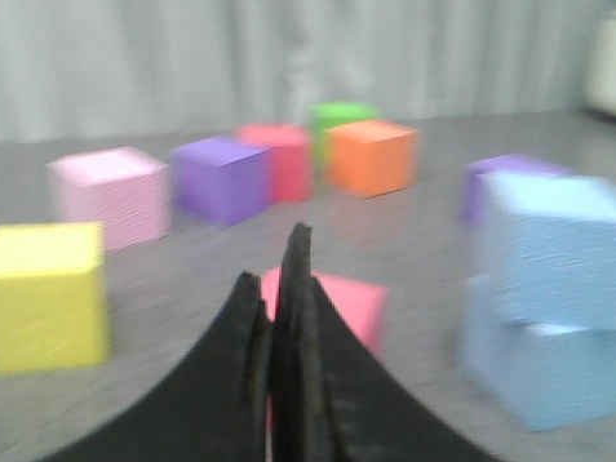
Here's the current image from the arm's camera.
[request] Is the spot at (x=521, y=365) nearer to the camera than the spot at (x=158, y=296), or the other way round?
Options: the spot at (x=158, y=296) | the spot at (x=521, y=365)
[reply] the spot at (x=521, y=365)
[request] what is distance between the spot at (x=448, y=1) and the spot at (x=521, y=365)
Options: 39.9 centimeters | 70.8 centimeters
[reply] 70.8 centimeters
[request] Which is the closer of the two, the spot at (x=598, y=350) or the spot at (x=265, y=81)?
Options: the spot at (x=598, y=350) | the spot at (x=265, y=81)
[reply] the spot at (x=598, y=350)
